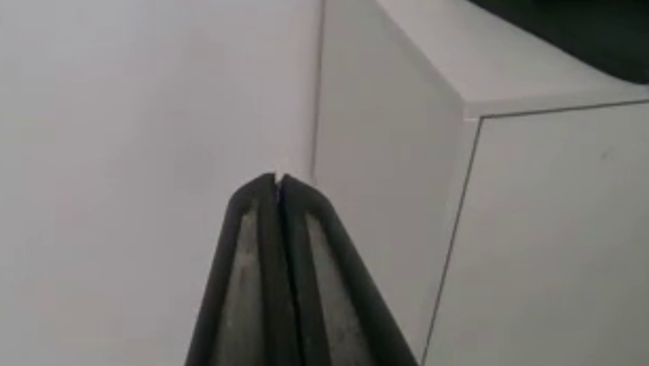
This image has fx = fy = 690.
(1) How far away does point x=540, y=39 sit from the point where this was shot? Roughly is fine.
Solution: Estimated at 464 millimetres.
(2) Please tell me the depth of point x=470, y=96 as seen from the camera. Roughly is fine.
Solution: Maybe 393 millimetres.
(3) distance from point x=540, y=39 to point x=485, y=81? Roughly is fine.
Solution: About 79 millimetres.
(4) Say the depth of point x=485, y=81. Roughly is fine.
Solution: Around 408 millimetres.
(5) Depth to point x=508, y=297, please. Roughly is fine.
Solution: 480 millimetres, roughly.
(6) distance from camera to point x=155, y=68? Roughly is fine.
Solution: Around 623 millimetres.
